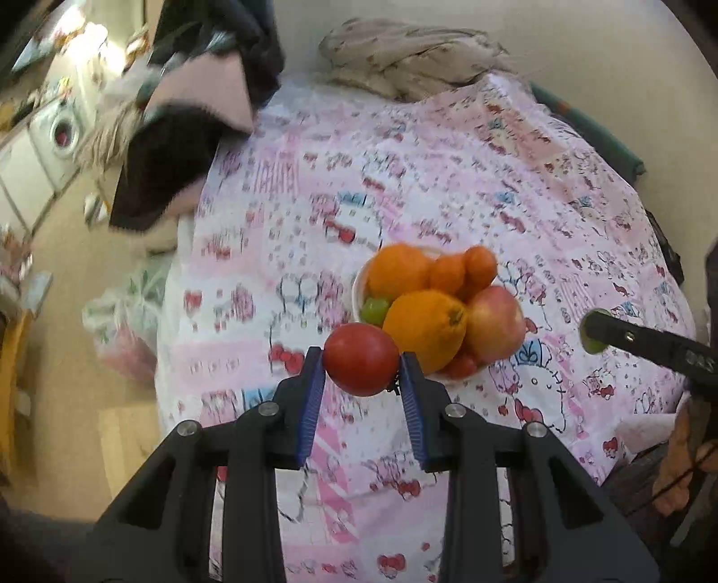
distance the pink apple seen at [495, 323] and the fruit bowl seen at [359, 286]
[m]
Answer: 0.161 metres
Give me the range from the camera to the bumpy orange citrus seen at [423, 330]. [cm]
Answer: 22.7 centimetres
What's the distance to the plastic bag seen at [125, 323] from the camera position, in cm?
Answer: 50.0 centimetres
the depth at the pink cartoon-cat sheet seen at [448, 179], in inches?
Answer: 20.8 inches
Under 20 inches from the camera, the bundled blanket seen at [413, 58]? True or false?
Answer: false
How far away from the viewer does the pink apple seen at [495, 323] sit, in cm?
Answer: 24.4 centimetres
